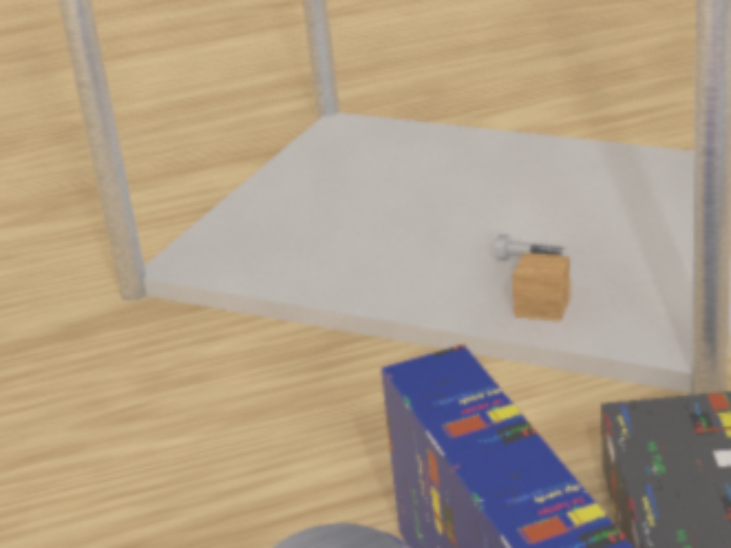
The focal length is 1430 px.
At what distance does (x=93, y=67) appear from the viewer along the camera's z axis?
0.78m

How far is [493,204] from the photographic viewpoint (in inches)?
34.75

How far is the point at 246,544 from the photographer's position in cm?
64.3

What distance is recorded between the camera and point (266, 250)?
0.86 metres

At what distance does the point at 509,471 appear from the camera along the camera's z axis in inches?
20.69

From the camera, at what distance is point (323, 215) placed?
0.89 metres

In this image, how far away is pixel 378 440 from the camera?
70.0cm
